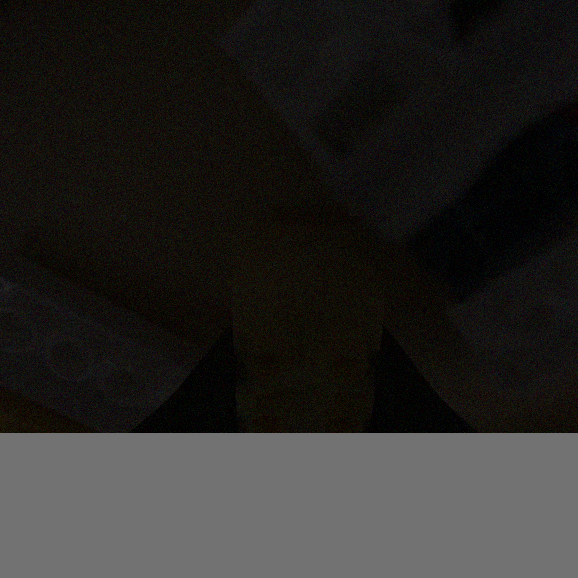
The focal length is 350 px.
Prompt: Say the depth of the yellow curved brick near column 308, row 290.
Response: 74 millimeters

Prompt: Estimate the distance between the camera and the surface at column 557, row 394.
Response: 101 millimeters

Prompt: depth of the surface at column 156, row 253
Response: 96 millimeters

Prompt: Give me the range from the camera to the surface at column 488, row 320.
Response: 87 millimeters

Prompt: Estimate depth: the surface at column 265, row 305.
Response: 74 millimeters

